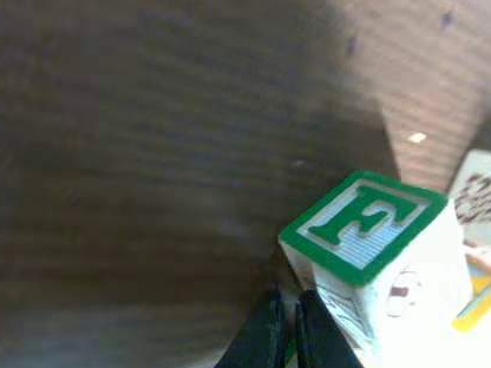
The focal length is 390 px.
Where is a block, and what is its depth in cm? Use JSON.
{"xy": [373, 248], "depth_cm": 7.9}
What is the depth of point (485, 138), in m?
0.139
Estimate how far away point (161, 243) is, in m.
0.078
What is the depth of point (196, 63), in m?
0.074
